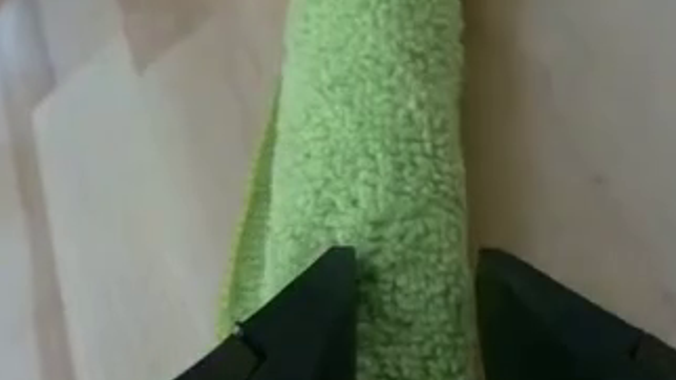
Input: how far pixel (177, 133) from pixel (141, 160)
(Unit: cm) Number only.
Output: 1.4
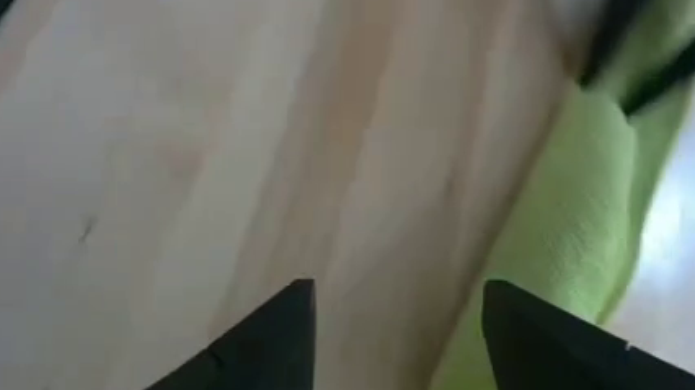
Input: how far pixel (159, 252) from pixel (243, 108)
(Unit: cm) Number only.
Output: 4.6
